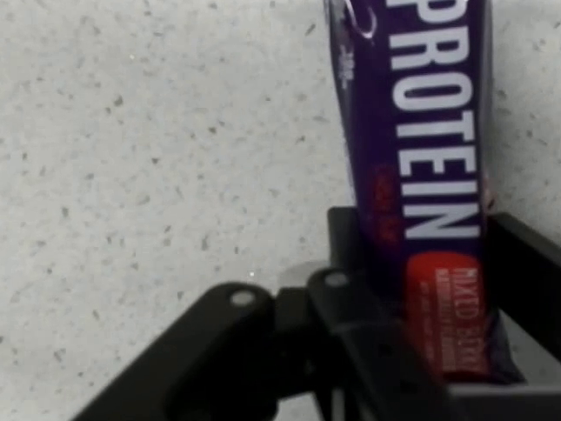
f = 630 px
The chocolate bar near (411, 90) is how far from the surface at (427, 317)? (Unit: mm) The vector from the surface at (427, 317) to the chocolate bar near (411, 90) has a length of 52 mm.
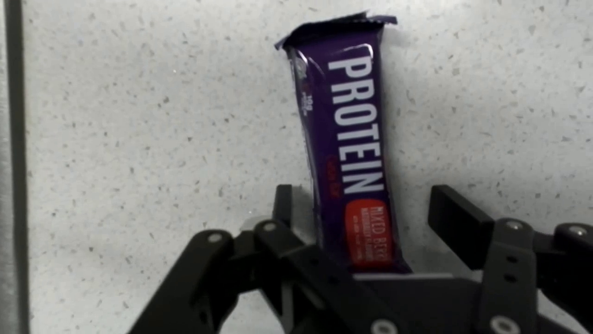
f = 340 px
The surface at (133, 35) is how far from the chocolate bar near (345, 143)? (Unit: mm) The vector from the chocolate bar near (345, 143) to the surface at (133, 35) has a length of 112 mm.
